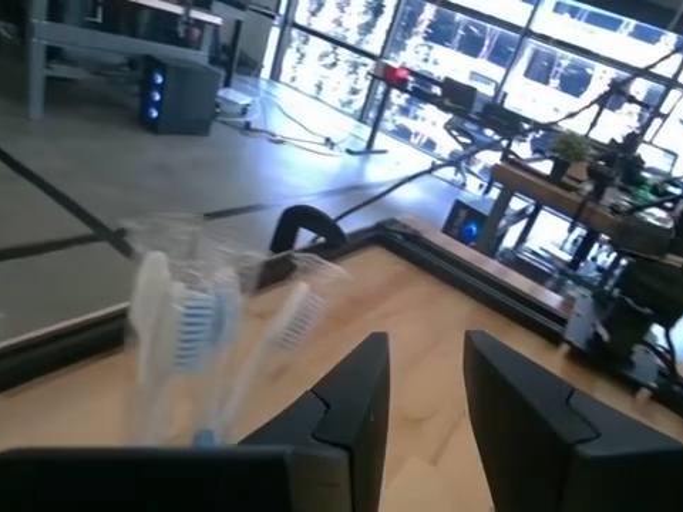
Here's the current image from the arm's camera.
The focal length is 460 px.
Of the surface at (515, 100) and the surface at (554, 369), the more remote from the camera is the surface at (515, 100).
The camera is separated from the surface at (329, 141) by 4.6 m.
The estimated depth of the surface at (51, 219) from the camera is 2.2 m.
The surface at (360, 123) has a depth from the camera of 5.1 m.
The distance from the camera to the surface at (382, 204) is 3.6 m.
Relative to the camera, the surface at (316, 238) sits at a depth of 0.7 m.
Taking depth into account, the surface at (382, 204) and the surface at (316, 238) are 3.0 m apart.
